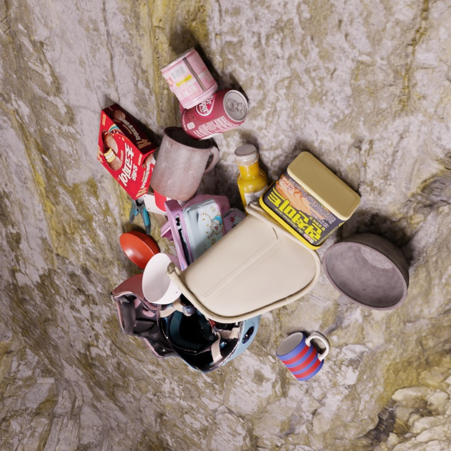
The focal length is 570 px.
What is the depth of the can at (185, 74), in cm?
92.7
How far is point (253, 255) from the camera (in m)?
0.959
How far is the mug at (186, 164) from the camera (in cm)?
102.6
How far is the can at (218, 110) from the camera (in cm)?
94.9
